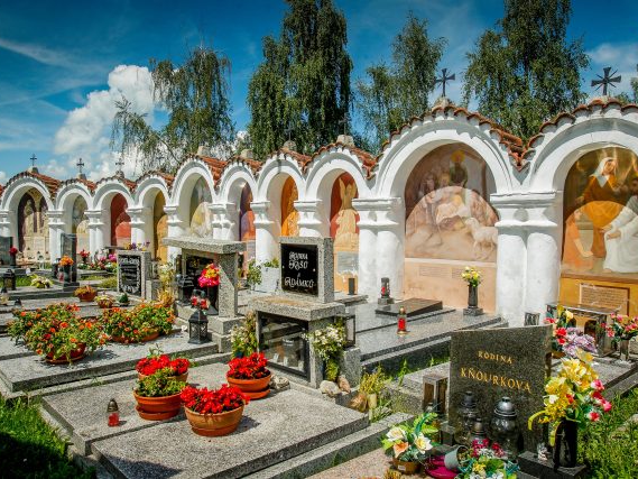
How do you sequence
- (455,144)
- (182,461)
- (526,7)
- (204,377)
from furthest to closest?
(526,7), (455,144), (204,377), (182,461)

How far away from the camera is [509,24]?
25151 mm

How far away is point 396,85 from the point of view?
27.4 metres

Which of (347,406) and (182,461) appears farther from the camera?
(347,406)

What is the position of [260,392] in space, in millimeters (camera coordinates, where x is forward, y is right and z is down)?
(7633, -876, 2287)

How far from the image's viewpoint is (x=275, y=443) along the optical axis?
6.00 metres

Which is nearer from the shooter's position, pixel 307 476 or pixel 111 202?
pixel 307 476

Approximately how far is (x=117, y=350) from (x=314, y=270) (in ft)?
13.9

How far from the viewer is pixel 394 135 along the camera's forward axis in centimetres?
1435

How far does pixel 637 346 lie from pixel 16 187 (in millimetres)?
28041

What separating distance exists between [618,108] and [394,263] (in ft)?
22.2

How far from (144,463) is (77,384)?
337 centimetres

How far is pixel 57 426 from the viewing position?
672 centimetres

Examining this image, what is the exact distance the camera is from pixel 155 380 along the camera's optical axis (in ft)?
22.2

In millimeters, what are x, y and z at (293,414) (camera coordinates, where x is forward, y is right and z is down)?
(6974, -354, 2393)

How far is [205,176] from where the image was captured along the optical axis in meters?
20.4

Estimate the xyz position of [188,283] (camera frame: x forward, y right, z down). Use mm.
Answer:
(12446, -3194, 1073)

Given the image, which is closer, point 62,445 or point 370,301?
point 62,445

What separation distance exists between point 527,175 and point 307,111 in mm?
17330

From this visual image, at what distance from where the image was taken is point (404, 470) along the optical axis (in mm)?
5710

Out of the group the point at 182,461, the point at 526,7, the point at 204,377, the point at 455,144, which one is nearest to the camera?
the point at 182,461

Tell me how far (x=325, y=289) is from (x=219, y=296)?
3249 millimetres

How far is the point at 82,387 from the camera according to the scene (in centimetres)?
809
